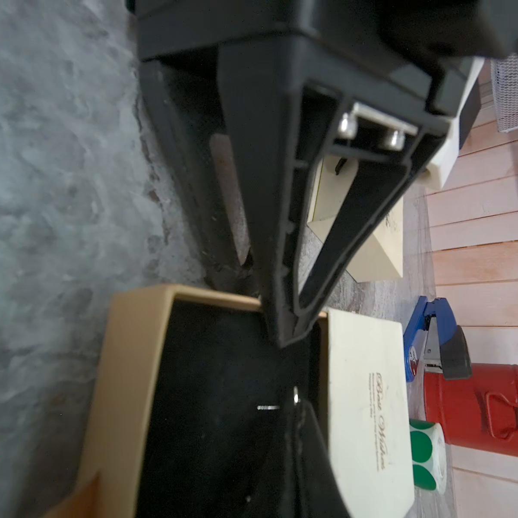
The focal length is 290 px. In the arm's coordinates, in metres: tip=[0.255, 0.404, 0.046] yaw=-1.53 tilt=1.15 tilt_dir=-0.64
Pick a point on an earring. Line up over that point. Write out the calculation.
Earring: pixel (294, 394)
Going straight down, the gripper lands at: (229, 410)
Offset right in the picture ≈ 0.003 m
Offset up in the picture ≈ 0.007 m
Picture right, in the arm's axes = (cos(yaw), sin(yaw)) = (cos(-1.53), sin(-1.53)) = (0.041, -0.999)
Picture up, in the arm's axes = (-sin(yaw), cos(yaw)) = (0.999, 0.041)
Move = offset right × picture right + offset up × picture up = 0.003 × (0.041, -0.999) + 0.007 × (0.999, 0.041) = (0.007, -0.003) m
New position = tip + move = (0.255, 0.404) + (0.007, -0.003) = (0.262, 0.401) m
Length of the move = √(0.007² + (-0.003)²) = 0.008 m
Already lined up (within 0.02 m)? 0.008 < 0.02, so yes
